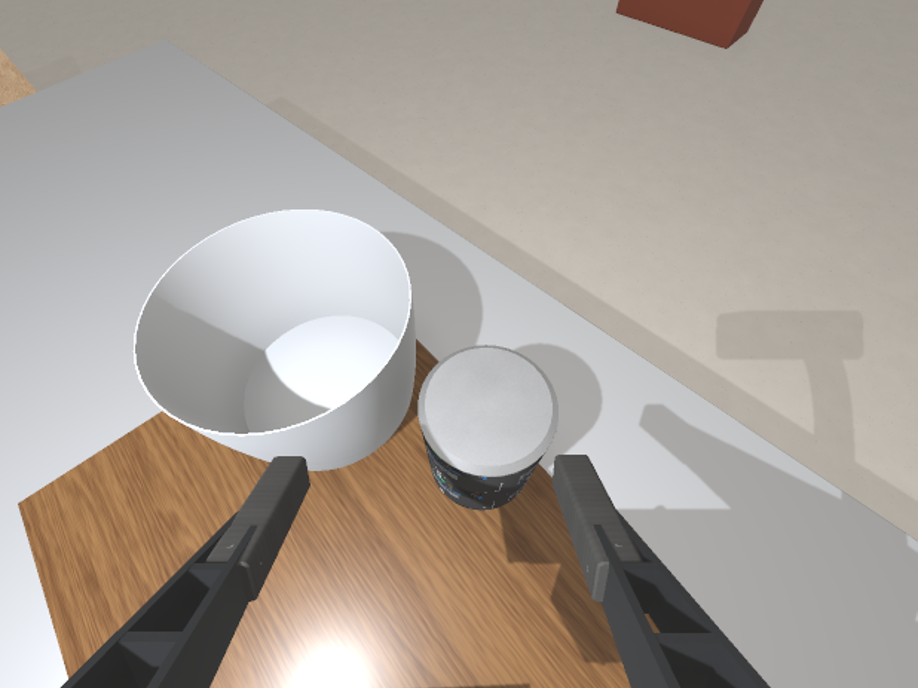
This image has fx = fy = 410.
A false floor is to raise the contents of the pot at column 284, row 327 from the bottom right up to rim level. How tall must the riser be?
0.112 m.
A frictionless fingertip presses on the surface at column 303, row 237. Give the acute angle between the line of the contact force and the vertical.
88°.
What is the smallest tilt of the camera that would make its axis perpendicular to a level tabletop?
31°.
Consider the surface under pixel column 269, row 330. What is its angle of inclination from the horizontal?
81°.
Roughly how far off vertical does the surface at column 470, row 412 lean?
90°.
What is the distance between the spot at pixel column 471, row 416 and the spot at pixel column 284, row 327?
0.227 m.
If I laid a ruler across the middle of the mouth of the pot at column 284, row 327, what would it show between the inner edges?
0.160 m.
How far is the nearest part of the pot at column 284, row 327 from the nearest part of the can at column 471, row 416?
0.020 m.
